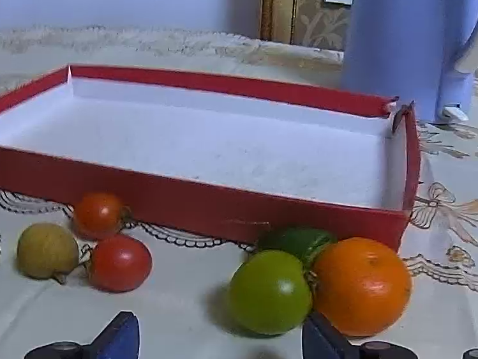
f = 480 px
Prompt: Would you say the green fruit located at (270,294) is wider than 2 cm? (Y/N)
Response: Y

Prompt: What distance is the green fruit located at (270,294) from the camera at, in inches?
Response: Approximately 7 in

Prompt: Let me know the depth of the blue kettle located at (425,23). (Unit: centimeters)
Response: Approximately 39 cm

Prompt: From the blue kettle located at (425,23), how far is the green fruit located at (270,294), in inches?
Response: Approximately 13 in

